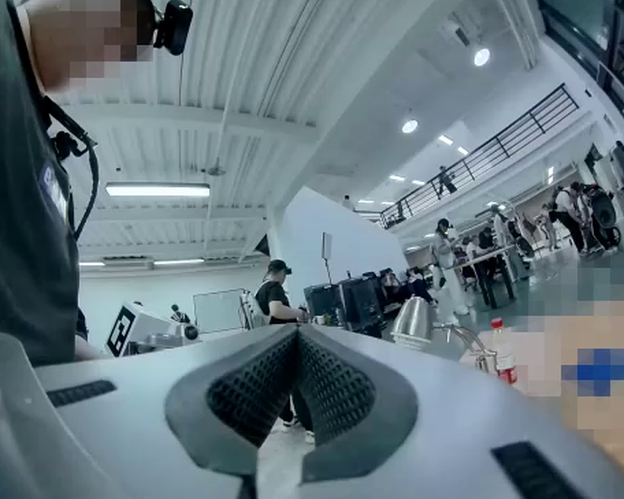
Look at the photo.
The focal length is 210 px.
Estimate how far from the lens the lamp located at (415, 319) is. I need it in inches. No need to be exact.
11 inches
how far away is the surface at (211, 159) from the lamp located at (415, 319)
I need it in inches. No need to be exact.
97 inches
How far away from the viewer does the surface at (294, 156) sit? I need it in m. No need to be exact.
2.37 metres
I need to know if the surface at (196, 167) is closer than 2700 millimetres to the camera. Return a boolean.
True
